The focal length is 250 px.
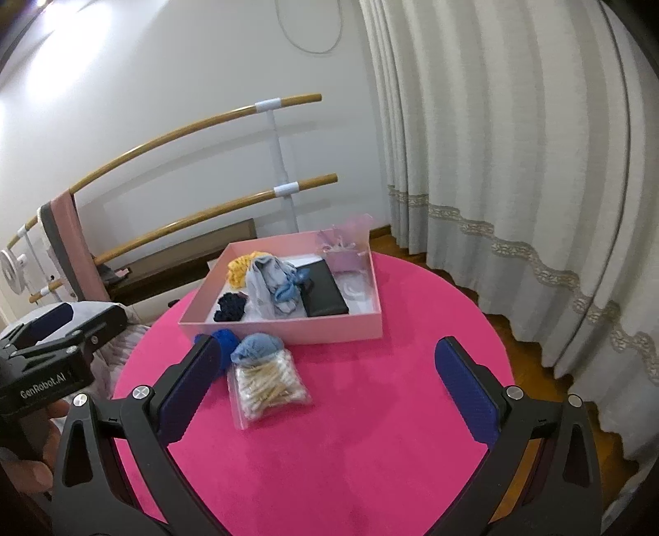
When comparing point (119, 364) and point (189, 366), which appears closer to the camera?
point (189, 366)

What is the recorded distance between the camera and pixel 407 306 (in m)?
0.35

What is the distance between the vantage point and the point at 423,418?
208 millimetres

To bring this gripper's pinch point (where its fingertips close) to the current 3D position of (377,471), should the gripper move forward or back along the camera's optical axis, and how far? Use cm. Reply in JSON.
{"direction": "forward", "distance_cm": 4.2}

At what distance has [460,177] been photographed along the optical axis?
103.5 cm

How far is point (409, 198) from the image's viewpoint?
1.43 meters

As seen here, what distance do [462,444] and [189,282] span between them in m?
1.51

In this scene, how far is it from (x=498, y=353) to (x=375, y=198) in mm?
1741

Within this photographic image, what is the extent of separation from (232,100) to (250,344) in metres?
1.49

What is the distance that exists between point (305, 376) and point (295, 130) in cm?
152.4

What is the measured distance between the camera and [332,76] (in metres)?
1.31

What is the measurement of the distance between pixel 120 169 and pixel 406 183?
182.3 centimetres

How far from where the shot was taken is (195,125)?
100.4 cm

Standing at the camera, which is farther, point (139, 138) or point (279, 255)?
point (139, 138)

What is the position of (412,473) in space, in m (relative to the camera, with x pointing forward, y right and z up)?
(0.162, 0.077, -0.188)

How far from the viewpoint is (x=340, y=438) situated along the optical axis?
20.7cm

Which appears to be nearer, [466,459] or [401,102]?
[466,459]

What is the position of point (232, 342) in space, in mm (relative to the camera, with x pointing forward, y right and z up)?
(294, -120, -98)

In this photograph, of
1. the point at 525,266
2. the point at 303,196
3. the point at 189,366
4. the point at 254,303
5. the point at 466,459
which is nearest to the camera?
the point at 189,366

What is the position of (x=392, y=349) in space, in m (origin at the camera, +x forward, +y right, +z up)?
(0.290, 0.079, -0.103)

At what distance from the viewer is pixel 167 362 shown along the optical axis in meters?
0.32

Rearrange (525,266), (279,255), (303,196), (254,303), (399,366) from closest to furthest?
(399,366) → (254,303) → (279,255) → (525,266) → (303,196)

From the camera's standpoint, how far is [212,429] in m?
0.23

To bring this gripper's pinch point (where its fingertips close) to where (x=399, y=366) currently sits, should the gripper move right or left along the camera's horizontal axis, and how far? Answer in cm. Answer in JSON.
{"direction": "right", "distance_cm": 8.2}

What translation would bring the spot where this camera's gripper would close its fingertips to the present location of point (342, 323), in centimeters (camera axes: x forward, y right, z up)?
(16.5, 1.7, -3.3)

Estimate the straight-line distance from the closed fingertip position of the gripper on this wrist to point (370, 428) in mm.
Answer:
156

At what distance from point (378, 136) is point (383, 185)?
1.248 ft
